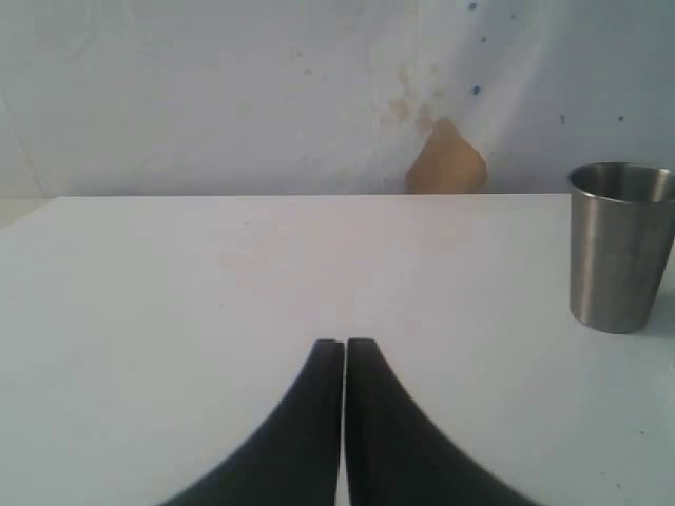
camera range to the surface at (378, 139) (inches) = 28.7
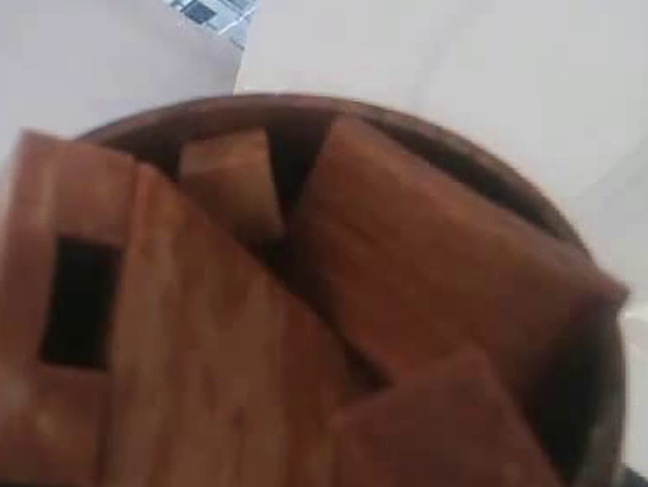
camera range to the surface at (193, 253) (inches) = 3.7
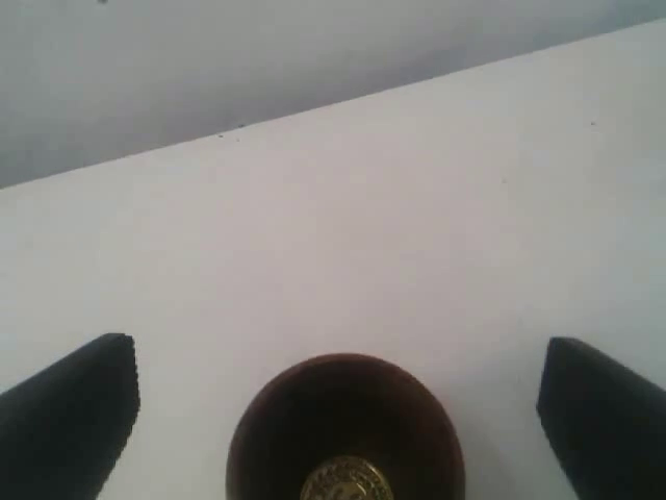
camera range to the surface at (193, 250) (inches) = 12.4
